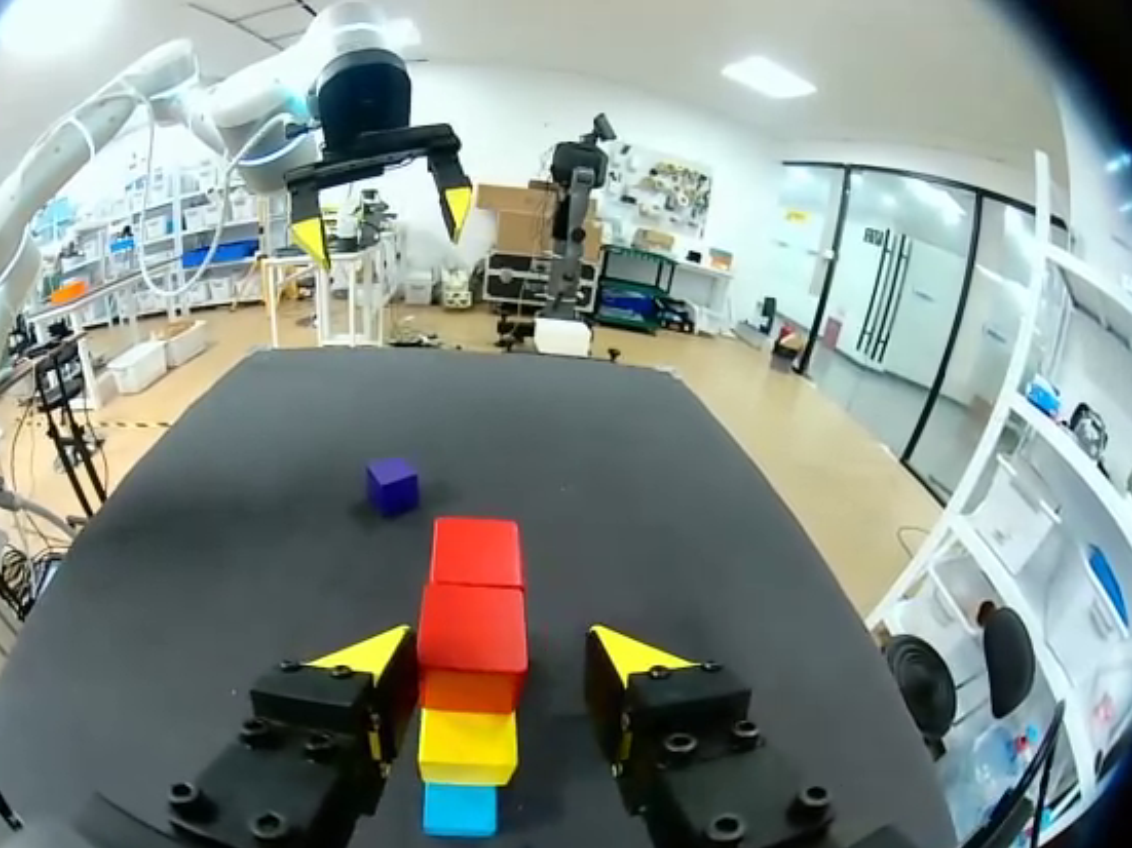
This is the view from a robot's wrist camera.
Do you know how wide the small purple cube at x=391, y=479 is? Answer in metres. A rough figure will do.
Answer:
Approx. 0.04 metres
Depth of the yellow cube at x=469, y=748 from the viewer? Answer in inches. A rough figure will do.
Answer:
Approx. 4 inches
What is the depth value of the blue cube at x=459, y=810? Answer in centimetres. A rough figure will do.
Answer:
Approx. 14 centimetres
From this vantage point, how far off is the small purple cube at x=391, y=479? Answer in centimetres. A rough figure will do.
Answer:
Approx. 31 centimetres
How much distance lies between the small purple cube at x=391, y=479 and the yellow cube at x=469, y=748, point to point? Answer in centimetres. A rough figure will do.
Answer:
Approx. 23 centimetres
